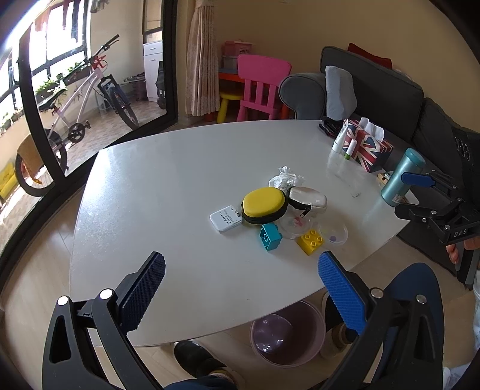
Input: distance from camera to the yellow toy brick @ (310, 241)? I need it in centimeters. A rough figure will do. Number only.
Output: 28
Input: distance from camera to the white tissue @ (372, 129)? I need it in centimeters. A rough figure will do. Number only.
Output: 45
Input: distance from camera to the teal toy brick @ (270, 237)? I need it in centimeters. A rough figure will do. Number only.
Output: 27
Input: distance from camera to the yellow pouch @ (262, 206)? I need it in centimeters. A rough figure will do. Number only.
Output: 29
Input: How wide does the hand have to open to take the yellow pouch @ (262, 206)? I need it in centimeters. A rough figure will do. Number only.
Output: 8
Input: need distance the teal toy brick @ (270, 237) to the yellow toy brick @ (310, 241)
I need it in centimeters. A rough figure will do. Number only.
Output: 7
